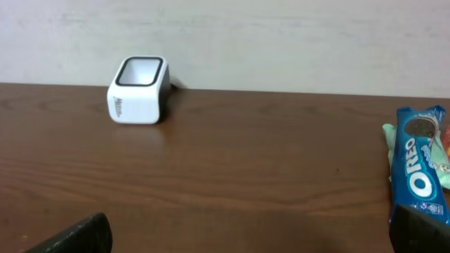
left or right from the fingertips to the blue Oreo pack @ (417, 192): Right
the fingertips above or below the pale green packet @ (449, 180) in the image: Below
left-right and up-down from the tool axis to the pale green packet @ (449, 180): 24.9cm to the right, then 12.2cm down
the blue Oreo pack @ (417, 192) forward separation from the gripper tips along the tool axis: 17.6cm
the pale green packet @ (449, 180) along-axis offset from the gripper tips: 21.2cm
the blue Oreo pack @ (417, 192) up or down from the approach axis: Down
